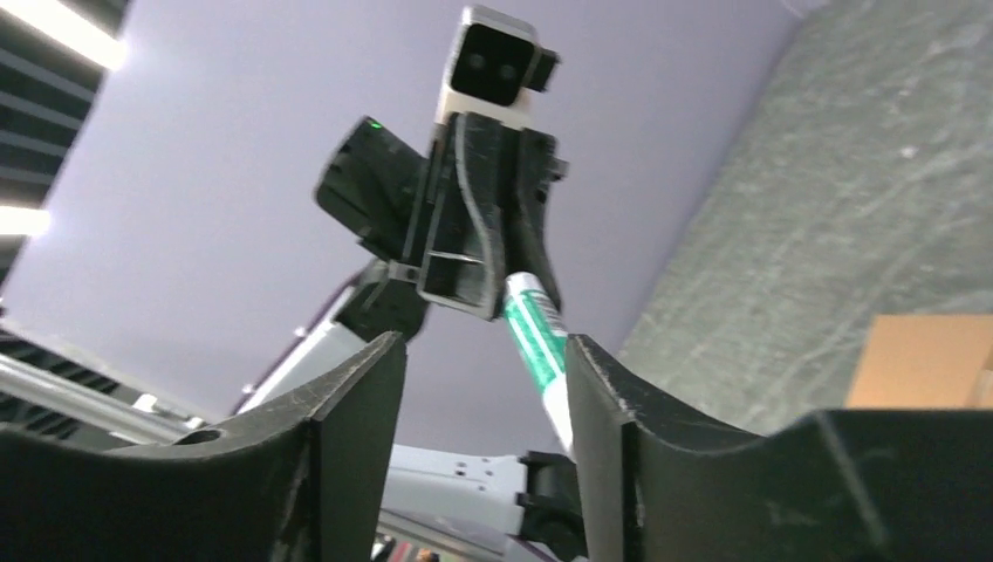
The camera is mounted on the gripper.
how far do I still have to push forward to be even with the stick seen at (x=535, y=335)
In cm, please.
1.7 cm

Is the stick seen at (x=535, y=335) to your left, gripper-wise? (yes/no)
No

